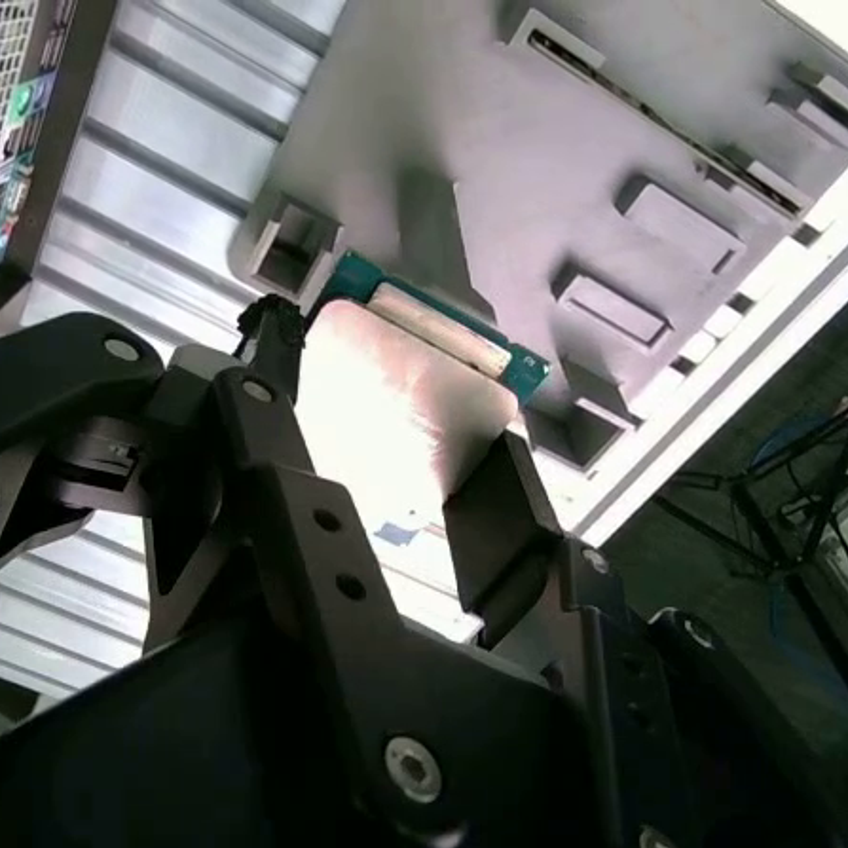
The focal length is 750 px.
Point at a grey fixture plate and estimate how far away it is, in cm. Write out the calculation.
Pixel: (422, 86)
Opposite edges: (327, 57), (757, 261)
Apparent span = sqrt((757 - 327)**2 + (261 - 57)**2) = 476 px
True span ~ 21.5 cm
Distance = focal length * true span / apparent span = 750 * 21.5 / 476 = 33.9 cm
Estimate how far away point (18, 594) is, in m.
0.52
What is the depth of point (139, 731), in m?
0.06
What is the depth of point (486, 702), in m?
0.08
